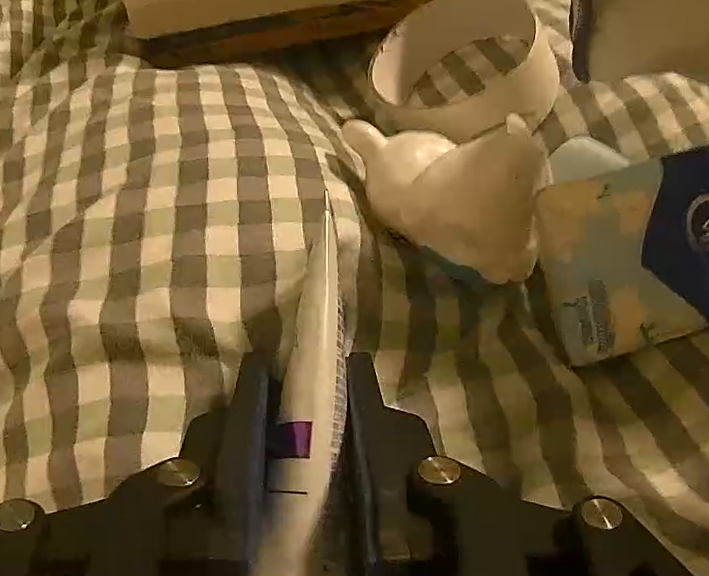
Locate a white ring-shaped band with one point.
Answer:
(463,64)

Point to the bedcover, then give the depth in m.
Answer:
(59, 204), 0.158 m

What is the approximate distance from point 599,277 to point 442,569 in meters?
0.10

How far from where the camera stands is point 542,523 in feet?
0.24

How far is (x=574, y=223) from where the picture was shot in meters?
0.14

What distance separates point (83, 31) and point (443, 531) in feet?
0.99

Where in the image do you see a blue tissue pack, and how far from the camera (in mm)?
[654, 247], 134 mm

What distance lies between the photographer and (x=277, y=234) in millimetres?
151

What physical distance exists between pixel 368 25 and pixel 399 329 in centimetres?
18.4

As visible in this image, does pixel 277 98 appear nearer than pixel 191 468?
No

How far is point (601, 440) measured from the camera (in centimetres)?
12.6

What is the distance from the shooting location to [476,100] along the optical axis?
0.18 metres

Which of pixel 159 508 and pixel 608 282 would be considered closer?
pixel 159 508

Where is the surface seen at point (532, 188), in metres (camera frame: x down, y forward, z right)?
(-0.027, 0.146, 0.051)

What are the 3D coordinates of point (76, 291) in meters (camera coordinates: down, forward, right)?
(0.002, 0.132, -0.075)

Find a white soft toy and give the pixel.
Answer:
(455,186)

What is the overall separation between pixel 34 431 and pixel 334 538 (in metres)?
0.08

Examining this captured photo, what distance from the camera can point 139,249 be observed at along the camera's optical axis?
5.58 inches

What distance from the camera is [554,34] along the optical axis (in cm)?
21.8

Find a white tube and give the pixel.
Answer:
(299, 475)

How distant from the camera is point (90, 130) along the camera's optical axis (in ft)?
0.59
